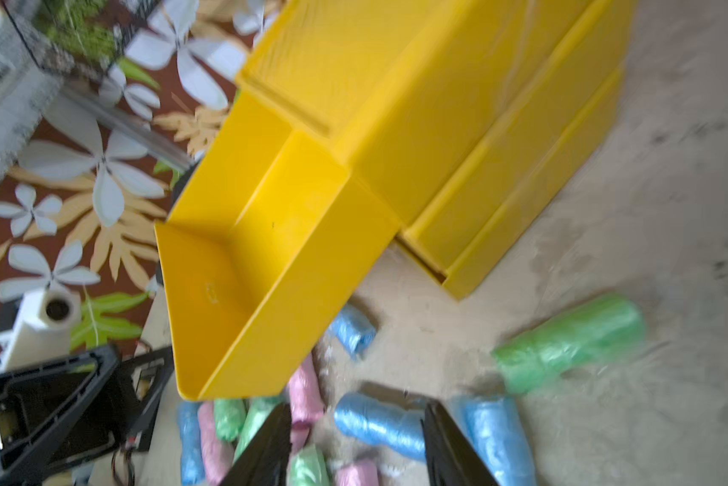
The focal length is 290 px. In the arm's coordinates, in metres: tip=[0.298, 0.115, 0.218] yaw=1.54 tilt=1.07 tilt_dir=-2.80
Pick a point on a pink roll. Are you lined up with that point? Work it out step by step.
Pink roll: at (355, 477)
Spot straight below the gripper: (478, 420)
Error right in the image ≈ -0.117 m
Error up in the image ≈ -0.045 m
Image right, in the arm's axes = (cos(yaw), sin(yaw)) = (cos(1.54), sin(1.54)) = (0.031, 1.000)
Image up, in the arm's axes = (-sin(yaw), cos(yaw)) = (-1.000, 0.031)
Move = error right * image right + error up * image up = -0.117 * (0.031, 1.000) + (-0.045) * (-1.000, 0.031) = (0.041, -0.118) m
Target = tip + move = (0.298, 0.115) + (0.041, -0.118) = (0.339, -0.003) m
Length of the move = sqrt(0.041^2 + (-0.118)^2) = 0.125 m
Lined up (within 0.02 m)? 0.125 >= 0.02, so no
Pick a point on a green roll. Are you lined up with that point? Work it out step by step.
Green roll: at (596, 330)
Spot straight below the gripper: (478, 420)
Error right in the image ≈ 0.090 m
Error up in the image ≈ 0.053 m
Image right, in the arm's axes = (cos(yaw), sin(yaw)) = (cos(1.54), sin(1.54)) = (0.031, 1.000)
Image up, in the arm's axes = (-sin(yaw), cos(yaw)) = (-1.000, 0.031)
Move = error right * image right + error up * image up = 0.090 * (0.031, 1.000) + 0.053 * (-1.000, 0.031) = (-0.050, 0.092) m
Target = tip + move = (0.298, 0.115) + (-0.050, 0.092) = (0.248, 0.207) m
Length of the move = sqrt((-0.050)^2 + 0.092^2) = 0.105 m
Lined up (within 0.02 m)? 0.105 >= 0.02, so no
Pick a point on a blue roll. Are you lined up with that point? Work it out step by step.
Blue roll: at (372, 421)
Spot straight below the gripper: (478, 420)
Error right in the image ≈ -0.095 m
Error up in the image ≈ -0.002 m
Image right, in the arm's axes = (cos(yaw), sin(yaw)) = (cos(1.54), sin(1.54)) = (0.031, 1.000)
Image up, in the arm's axes = (-sin(yaw), cos(yaw)) = (-1.000, 0.031)
Move = error right * image right + error up * image up = -0.095 * (0.031, 1.000) + (-0.002) * (-1.000, 0.031) = (-0.001, -0.095) m
Target = tip + move = (0.298, 0.115) + (-0.001, -0.095) = (0.297, 0.020) m
Length of the move = sqrt((-0.001)^2 + (-0.095)^2) = 0.095 m
Lined up (within 0.02 m)? 0.095 >= 0.02, so no
